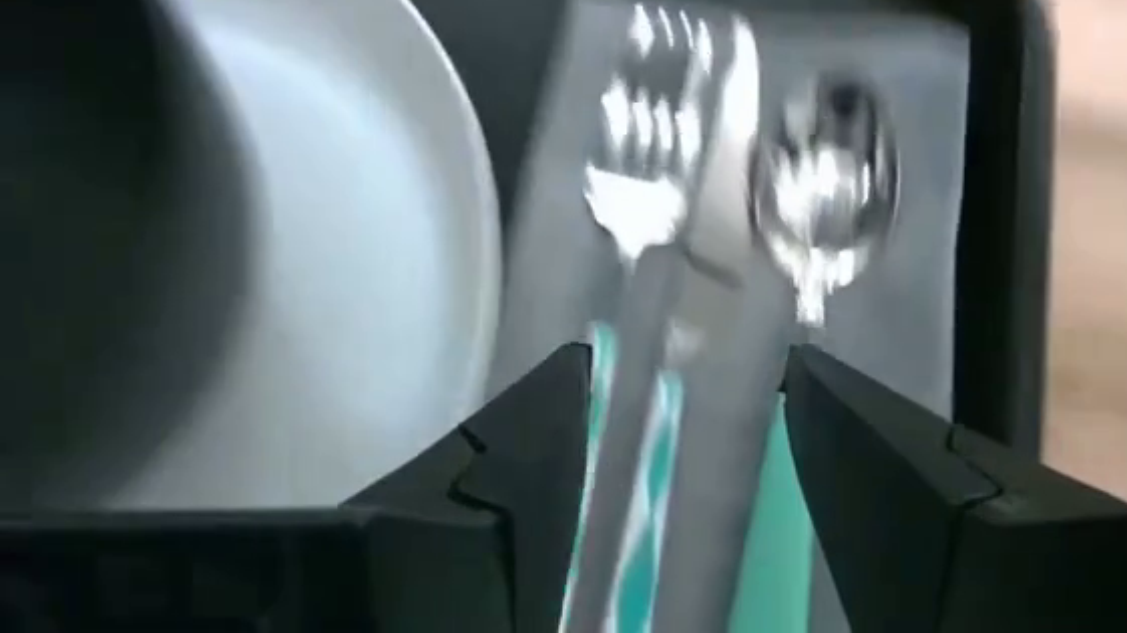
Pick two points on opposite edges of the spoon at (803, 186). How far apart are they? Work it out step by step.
True span ≈ 4.0 cm
Edges: (756, 160), (887, 234)
Apparent span = sqrt((887 - 756)^2 + (234 - 160)^2) = 150 px
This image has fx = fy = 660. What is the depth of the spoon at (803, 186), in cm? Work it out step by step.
Depth = focal length * true span / apparent span = 660 * 4.0 / 150 = 17.6 cm
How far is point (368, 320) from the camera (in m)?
0.176
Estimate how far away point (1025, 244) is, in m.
0.166
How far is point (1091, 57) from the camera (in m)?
0.205
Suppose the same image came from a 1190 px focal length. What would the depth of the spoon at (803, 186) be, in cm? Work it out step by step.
Depth = focal length * true span / apparent span = 1190 * 4.0 / 150 = 31.7 cm
